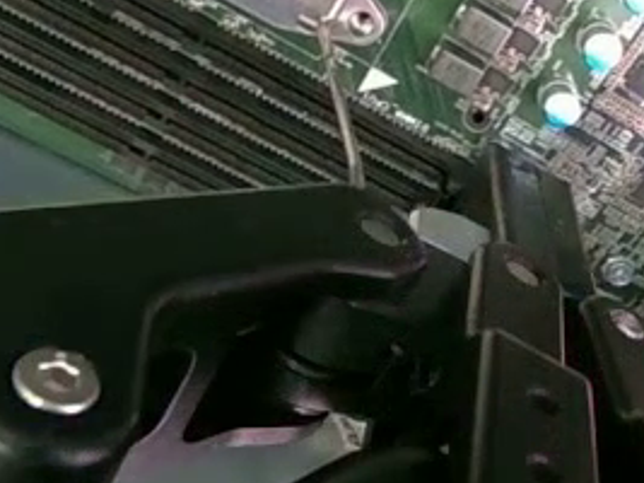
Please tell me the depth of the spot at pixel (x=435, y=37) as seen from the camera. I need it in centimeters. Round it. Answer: 20 centimeters, roughly.
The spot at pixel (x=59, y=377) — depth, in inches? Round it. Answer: Estimated at 3 inches.
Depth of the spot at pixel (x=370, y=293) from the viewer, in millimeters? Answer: 110 millimeters.
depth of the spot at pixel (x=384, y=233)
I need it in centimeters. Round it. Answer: I'd say 12 centimeters.
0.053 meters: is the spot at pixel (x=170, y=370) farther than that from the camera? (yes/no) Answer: yes
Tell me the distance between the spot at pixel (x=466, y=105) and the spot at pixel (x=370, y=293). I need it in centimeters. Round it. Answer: Around 11 centimeters.
